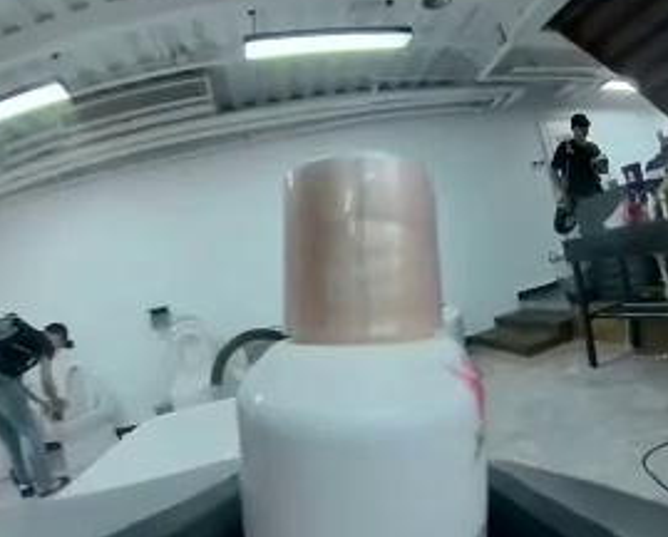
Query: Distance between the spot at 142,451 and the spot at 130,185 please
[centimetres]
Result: 293.6 centimetres
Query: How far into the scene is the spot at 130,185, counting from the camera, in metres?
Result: 3.324 metres
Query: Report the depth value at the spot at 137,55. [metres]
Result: 2.437 metres
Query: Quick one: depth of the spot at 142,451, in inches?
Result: 42.4 inches
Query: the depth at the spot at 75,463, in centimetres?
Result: 242.2 centimetres
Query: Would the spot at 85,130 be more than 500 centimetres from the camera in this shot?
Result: No
